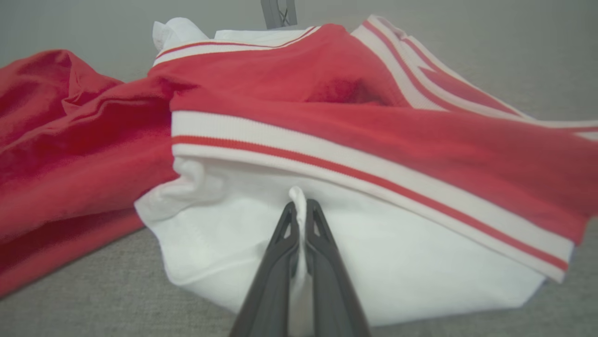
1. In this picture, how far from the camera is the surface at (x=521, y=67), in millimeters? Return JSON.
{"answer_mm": 165}
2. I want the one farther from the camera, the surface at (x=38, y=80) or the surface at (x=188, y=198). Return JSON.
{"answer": "surface at (x=38, y=80)"}
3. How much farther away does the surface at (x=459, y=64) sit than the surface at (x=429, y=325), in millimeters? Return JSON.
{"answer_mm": 101}
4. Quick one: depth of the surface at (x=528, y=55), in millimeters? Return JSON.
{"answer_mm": 175}
